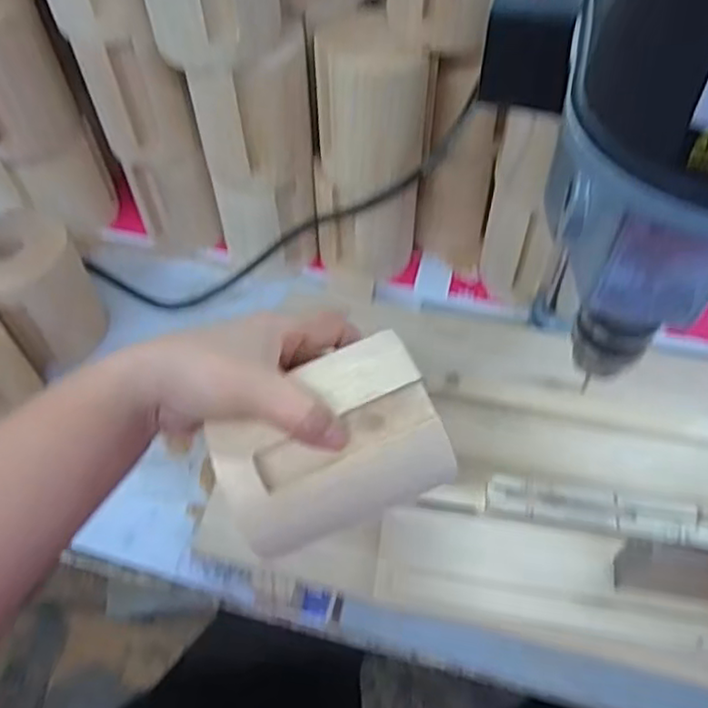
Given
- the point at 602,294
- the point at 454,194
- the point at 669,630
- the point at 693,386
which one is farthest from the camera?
the point at 454,194

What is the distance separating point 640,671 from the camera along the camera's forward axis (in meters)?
0.39

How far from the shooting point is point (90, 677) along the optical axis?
3.291ft

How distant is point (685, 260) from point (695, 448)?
233 millimetres

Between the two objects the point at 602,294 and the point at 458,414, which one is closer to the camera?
the point at 602,294

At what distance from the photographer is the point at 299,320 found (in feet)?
1.07

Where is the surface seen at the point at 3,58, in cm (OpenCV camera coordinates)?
(-24.4, -20.5, 44.4)

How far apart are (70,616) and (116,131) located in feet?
2.80

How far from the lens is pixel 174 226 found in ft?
1.79

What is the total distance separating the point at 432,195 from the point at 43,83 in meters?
0.30

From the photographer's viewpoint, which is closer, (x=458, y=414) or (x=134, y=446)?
(x=134, y=446)

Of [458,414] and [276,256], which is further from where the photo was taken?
[276,256]

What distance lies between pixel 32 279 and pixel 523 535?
357 mm

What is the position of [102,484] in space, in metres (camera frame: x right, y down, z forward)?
(-0.113, 0.058, 0.295)

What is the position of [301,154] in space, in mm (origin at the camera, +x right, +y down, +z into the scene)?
(-38, -145, 470)

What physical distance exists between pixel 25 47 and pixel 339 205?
24.6 centimetres

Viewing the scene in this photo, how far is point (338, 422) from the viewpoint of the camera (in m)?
0.29

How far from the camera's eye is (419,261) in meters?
0.56

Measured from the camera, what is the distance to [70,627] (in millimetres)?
1036

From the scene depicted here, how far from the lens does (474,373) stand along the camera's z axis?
1.495 ft

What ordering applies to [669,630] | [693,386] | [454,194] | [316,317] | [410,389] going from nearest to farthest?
1. [410,389]
2. [316,317]
3. [669,630]
4. [693,386]
5. [454,194]

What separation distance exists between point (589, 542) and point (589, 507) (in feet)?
0.24

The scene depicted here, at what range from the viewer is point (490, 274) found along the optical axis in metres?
0.54
